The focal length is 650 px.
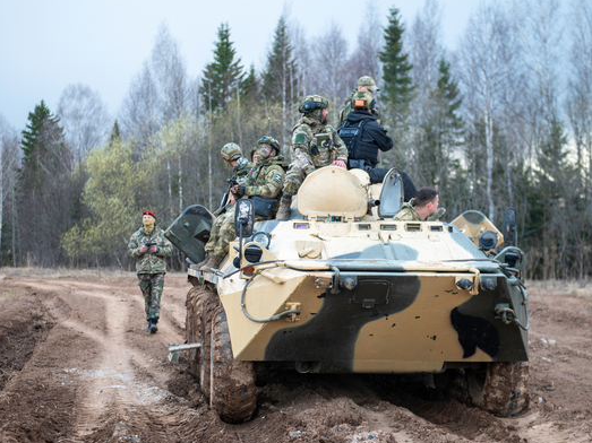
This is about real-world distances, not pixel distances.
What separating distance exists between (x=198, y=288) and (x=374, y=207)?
10.4 ft

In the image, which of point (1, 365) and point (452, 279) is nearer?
point (452, 279)

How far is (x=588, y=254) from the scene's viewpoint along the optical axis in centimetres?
2378

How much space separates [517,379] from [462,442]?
1071 millimetres

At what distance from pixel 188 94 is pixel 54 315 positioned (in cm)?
2208

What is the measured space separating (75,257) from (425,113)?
18.8m

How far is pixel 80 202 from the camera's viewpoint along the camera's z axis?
37281 millimetres

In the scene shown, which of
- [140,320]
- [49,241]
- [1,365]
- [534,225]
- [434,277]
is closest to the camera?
[434,277]

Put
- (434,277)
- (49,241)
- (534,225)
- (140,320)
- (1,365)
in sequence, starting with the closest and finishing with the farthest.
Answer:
1. (434,277)
2. (1,365)
3. (140,320)
4. (534,225)
5. (49,241)

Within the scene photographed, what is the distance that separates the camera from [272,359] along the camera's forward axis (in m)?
5.01

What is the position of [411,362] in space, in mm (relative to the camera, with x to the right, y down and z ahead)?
(930, 1135, 5207)

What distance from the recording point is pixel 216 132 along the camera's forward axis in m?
30.4

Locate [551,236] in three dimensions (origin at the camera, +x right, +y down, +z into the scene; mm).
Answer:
(10019, 597, 25261)

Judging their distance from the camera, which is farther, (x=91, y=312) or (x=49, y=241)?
(x=49, y=241)

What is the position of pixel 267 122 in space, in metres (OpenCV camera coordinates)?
(-1.24, -4.37, 29.03)

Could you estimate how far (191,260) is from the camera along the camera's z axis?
8.89 m

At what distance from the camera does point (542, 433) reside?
5134 mm

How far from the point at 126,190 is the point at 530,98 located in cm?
1845

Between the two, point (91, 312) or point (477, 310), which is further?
point (91, 312)

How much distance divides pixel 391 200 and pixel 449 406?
1.99m

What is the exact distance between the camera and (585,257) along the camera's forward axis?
23474 millimetres

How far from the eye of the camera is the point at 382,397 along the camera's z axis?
20.9ft

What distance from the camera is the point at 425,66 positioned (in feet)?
97.8
